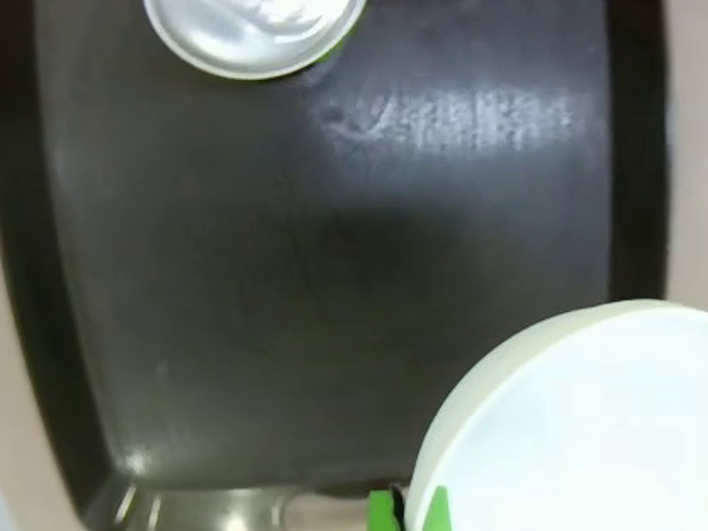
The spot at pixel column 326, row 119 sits 0.251 metres from the camera.
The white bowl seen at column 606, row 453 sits 0.153 metres from the camera.
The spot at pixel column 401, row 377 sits 0.287 metres from the camera.
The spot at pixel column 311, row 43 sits 0.239 metres from the camera.
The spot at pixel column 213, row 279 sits 0.263 metres from the camera.
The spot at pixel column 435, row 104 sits 0.257 metres from the camera.
